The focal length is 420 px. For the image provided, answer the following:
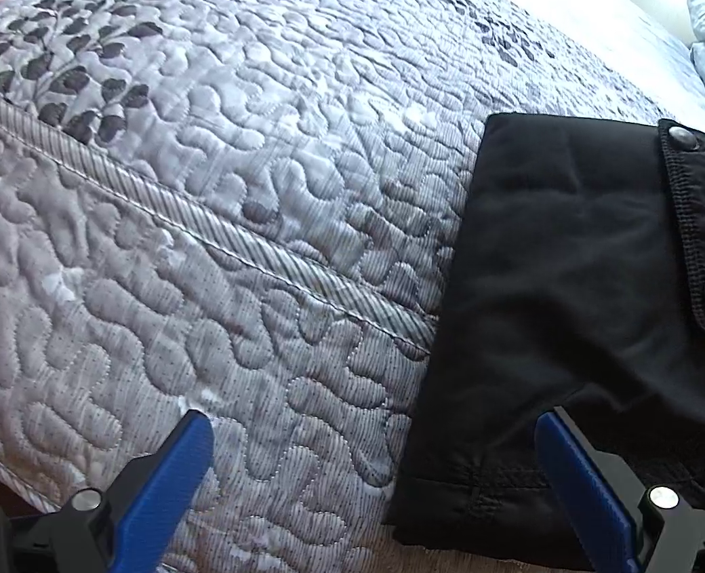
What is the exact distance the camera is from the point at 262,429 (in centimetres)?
16.5

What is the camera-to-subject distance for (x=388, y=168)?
24.0cm

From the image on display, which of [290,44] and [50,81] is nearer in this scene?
[50,81]

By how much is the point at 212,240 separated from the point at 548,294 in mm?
158

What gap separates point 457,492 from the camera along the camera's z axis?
0.474 feet

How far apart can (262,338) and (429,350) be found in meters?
0.083

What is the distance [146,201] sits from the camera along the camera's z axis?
0.622ft

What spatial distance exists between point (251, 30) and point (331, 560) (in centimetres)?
33.6

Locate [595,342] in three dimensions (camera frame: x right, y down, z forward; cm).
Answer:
(10.1, 2.3, 15.1)

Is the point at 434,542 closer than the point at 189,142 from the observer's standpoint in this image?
Yes

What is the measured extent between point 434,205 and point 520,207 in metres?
0.056

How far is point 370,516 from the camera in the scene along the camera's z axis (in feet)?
0.536

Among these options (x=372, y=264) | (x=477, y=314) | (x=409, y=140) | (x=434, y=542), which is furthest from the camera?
(x=409, y=140)

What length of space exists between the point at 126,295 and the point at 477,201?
0.597 feet

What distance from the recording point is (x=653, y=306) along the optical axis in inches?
6.00

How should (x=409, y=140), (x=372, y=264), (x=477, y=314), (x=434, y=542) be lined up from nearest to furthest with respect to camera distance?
(x=434, y=542) → (x=477, y=314) → (x=372, y=264) → (x=409, y=140)

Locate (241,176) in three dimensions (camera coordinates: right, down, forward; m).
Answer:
(-0.059, -0.058, 0.209)

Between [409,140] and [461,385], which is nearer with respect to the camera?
[461,385]

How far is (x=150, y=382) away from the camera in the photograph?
15.9 cm

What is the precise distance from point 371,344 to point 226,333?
6.8cm

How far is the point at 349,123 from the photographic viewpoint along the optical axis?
24.7cm

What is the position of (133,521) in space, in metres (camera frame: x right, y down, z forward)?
(-0.045, 0.046, 0.065)

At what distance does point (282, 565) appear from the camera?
0.146m
